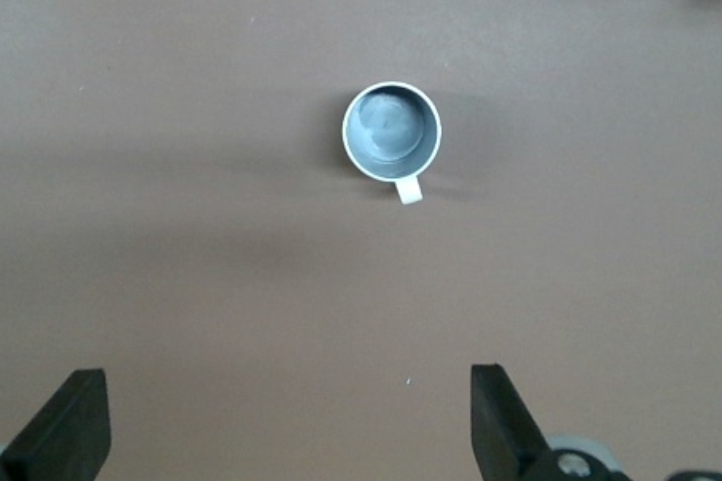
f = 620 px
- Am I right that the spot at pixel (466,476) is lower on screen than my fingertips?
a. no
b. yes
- b.
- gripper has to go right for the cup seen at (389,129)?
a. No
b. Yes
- b.
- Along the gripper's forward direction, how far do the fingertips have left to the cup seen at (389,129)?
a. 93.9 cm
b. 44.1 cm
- b.
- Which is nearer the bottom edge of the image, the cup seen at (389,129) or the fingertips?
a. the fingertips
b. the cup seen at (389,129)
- a.
